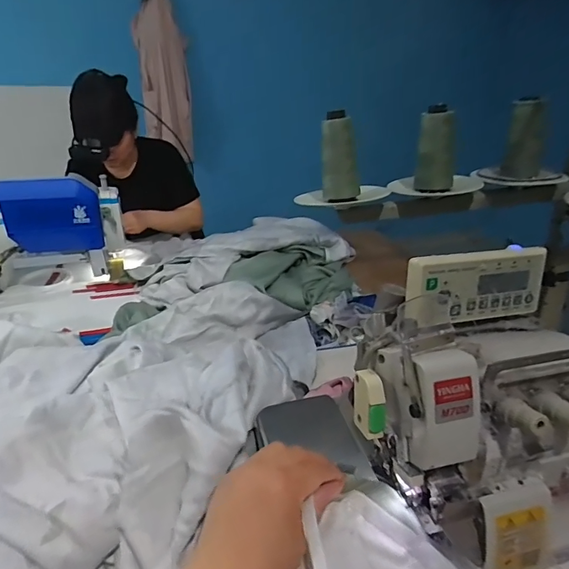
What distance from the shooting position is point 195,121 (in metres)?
2.509

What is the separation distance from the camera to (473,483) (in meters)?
0.366

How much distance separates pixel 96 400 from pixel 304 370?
309 millimetres

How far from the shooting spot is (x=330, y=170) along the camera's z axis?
1.779ft

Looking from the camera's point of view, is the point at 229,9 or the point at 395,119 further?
the point at 229,9

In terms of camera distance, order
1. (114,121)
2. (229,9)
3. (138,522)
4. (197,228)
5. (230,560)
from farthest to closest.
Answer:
1. (229,9)
2. (197,228)
3. (114,121)
4. (138,522)
5. (230,560)

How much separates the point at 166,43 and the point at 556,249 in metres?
2.124

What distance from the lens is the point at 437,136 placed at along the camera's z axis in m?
0.545

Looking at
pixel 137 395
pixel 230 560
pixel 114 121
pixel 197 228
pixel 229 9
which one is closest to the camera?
pixel 230 560

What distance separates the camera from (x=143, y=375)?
21.51 inches

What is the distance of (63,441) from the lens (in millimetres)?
449

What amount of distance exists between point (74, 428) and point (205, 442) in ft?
0.581

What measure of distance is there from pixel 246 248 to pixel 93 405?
0.616 meters

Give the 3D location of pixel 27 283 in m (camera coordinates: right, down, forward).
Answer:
(-0.653, -0.002, 1.087)

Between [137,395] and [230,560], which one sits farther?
[137,395]

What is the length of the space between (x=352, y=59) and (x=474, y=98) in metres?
0.710

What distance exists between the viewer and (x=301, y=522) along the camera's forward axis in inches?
12.19

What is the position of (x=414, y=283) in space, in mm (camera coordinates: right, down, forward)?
(123, -1, 403)

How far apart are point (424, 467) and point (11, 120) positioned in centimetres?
160.1

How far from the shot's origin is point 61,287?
3.529 ft

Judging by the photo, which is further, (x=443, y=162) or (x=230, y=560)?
(x=443, y=162)

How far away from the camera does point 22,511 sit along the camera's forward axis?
390mm

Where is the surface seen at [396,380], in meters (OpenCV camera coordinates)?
(0.091, 0.078, 0.348)
